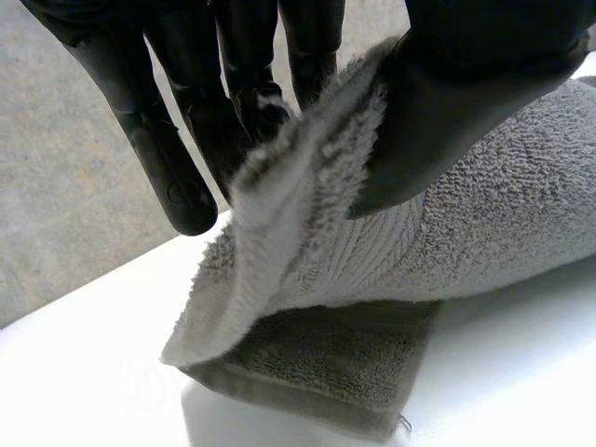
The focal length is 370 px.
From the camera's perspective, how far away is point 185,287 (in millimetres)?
513

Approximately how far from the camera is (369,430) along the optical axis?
27.1 centimetres

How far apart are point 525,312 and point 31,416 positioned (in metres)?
0.511

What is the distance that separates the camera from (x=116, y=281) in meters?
0.592

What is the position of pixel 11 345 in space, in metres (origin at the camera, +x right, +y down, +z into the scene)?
(-0.411, 0.171, 0.518)

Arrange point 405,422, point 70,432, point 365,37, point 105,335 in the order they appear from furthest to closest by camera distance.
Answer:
point 365,37
point 105,335
point 70,432
point 405,422

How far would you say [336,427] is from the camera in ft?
0.918

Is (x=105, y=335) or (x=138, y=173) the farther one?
(x=138, y=173)

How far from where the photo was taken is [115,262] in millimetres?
636

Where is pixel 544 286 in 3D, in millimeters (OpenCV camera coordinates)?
(238, 58, 351)

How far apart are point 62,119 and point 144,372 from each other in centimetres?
42.1

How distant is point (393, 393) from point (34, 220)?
590mm

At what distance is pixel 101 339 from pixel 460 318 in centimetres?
43.1

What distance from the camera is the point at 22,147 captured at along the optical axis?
0.552 m

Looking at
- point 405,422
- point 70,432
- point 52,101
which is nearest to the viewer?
point 405,422

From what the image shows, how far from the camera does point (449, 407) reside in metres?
0.277

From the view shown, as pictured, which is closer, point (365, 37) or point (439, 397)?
point (439, 397)

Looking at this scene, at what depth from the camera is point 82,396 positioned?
0.391m

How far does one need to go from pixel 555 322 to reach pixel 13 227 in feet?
2.368

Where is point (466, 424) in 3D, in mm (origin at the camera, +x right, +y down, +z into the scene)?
(122, 145, 265)

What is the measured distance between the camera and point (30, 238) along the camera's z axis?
57.9 cm

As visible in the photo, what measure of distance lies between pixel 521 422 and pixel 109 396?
1.241 feet

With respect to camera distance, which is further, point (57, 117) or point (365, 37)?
point (365, 37)
